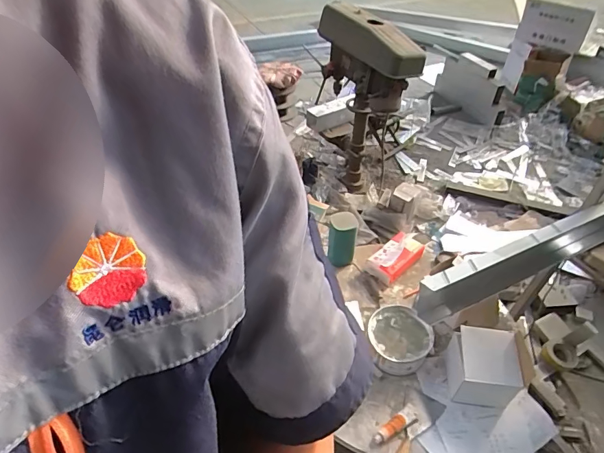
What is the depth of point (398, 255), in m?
1.21
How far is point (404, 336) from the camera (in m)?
0.98
